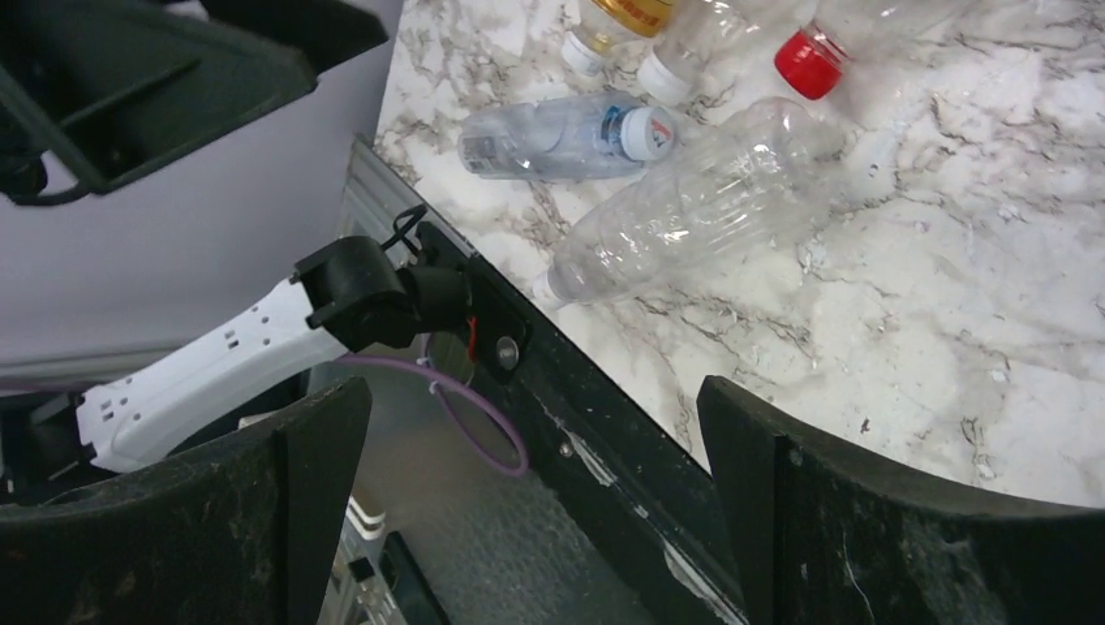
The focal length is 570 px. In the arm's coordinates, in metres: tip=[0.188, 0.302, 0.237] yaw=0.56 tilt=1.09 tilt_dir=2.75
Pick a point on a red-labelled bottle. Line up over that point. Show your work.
Red-labelled bottle: at (858, 26)
Going straight down, the gripper lands at: (851, 328)
Gap right in the picture ~ 0.001 m
Gap up in the picture ~ 0.155 m
Picture right, in the arm's axes = (cos(yaw), sin(yaw)) = (cos(0.56), sin(0.56)) = (0.847, 0.531)
Picture up, in the arm's axes = (-sin(yaw), cos(yaw)) = (-0.531, 0.847)
Move = gap right * picture right + gap up * picture up = 0.001 * (0.847, 0.531) + 0.155 * (-0.531, 0.847) = (-0.081, 0.132) m
Target = tip + move = (0.188, 0.302) + (-0.081, 0.132) = (0.107, 0.434) m
Length of the move = sqrt((-0.081)**2 + 0.132**2) = 0.155 m
Lined up before moving (within 0.02 m)? 0.155 >= 0.02, so no
